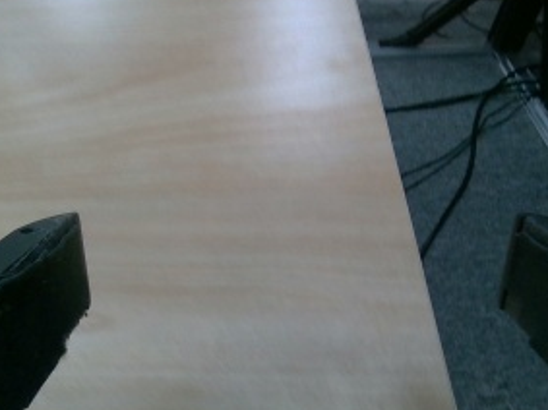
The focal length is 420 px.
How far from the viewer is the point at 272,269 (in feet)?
0.454

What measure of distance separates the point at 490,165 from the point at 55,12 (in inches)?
40.37

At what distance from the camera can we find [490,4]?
144.1 centimetres

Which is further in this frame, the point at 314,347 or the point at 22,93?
the point at 22,93

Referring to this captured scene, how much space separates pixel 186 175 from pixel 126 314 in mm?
59

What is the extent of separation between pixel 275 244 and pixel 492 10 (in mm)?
1624

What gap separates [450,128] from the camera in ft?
3.665

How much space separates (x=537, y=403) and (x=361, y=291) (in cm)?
77.0

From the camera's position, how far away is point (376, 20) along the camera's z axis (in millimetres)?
1440

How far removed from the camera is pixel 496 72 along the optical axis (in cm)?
125.9

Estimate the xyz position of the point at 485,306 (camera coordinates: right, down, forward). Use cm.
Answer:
(40.4, 19.5, 81.9)

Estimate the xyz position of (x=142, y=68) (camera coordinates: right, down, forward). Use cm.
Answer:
(-6.7, -6.9, 20.9)

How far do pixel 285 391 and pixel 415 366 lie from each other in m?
0.037

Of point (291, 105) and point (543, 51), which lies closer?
point (291, 105)

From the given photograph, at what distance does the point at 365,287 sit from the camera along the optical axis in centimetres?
13.4

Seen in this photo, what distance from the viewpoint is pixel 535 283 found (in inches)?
3.14

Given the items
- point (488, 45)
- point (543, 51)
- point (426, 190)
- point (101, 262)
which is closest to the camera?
point (101, 262)

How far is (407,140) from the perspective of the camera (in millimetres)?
1095

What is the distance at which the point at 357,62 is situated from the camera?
8.19 inches

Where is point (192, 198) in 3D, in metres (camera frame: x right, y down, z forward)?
(-0.031, -0.003, 0.157)

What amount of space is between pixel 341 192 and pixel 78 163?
0.351ft

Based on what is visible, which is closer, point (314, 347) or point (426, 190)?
point (314, 347)

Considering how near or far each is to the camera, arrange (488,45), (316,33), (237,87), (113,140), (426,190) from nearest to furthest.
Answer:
(113,140), (237,87), (316,33), (426,190), (488,45)
